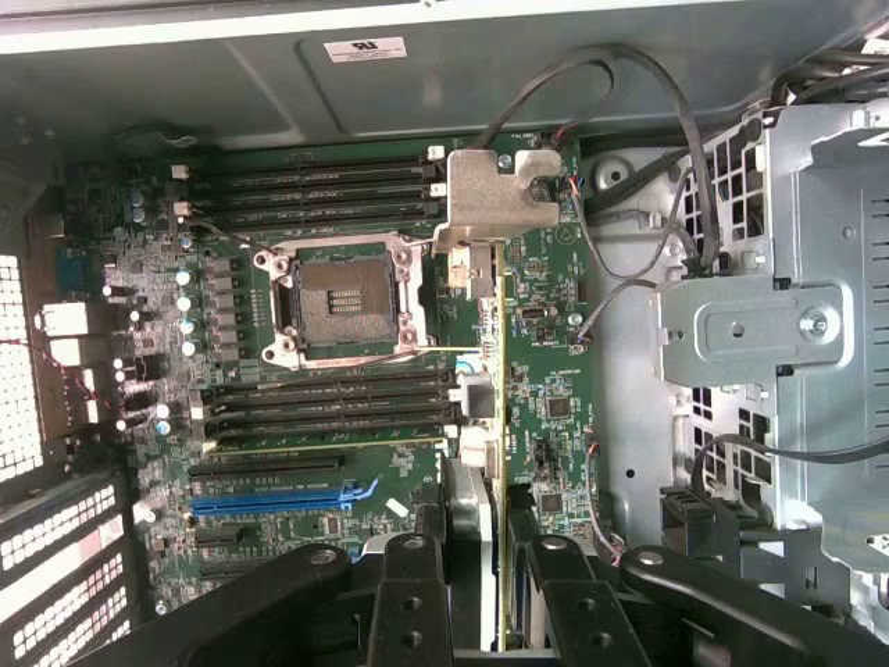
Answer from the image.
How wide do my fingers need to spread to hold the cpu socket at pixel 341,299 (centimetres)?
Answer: roughly 8.6 centimeters
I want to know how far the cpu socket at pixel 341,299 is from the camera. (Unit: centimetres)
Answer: roughly 32.0 centimeters
